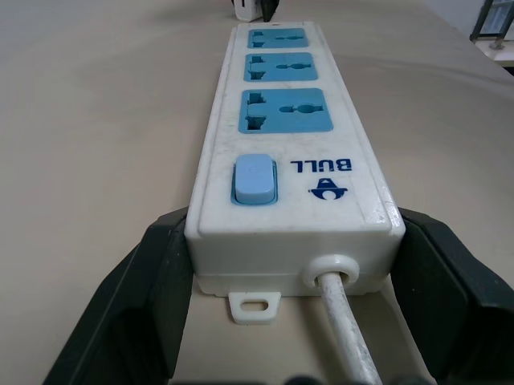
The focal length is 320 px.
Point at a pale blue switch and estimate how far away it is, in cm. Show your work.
Pixel: (254, 178)
Edge pixels: (232, 180), (276, 180)
Size in the image = 276 - 232 = 44 px
Physical size ≈ 1.2 cm
Depth = focal length × physical size / size in the image = 320 × 1.2 / 44 = 8.7 cm
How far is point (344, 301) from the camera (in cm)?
8.1
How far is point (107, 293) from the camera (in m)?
0.063
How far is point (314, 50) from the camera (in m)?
0.167
